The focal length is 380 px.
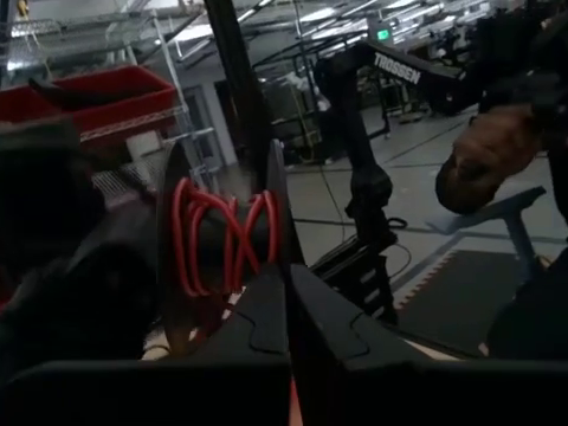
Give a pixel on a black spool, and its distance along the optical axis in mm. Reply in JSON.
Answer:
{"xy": [182, 256], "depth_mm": 117}

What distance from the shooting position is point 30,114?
1692 mm

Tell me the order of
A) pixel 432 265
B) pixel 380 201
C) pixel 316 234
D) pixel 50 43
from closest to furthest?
pixel 380 201
pixel 432 265
pixel 316 234
pixel 50 43

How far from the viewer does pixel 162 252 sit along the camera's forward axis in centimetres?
11.3

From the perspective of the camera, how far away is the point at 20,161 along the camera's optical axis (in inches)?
7.72

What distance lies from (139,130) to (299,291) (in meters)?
1.952

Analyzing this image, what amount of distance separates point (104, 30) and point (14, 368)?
15.579 ft

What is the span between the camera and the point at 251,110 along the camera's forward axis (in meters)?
0.623

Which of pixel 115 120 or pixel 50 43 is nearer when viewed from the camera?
pixel 115 120

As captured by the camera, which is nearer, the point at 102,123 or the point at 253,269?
the point at 253,269

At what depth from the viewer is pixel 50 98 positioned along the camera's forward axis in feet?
5.641

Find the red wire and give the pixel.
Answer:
(232, 246)

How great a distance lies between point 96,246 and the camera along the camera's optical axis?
0.556 ft

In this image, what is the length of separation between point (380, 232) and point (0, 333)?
0.774 m

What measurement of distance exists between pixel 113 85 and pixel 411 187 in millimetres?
2810

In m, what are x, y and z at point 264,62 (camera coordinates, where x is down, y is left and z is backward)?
(-2.026, 0.269, -5.145)

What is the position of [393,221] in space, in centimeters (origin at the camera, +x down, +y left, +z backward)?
(2.0, -24.2, -87.4)

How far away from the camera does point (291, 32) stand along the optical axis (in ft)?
16.887

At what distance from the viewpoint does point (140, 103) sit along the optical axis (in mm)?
1808
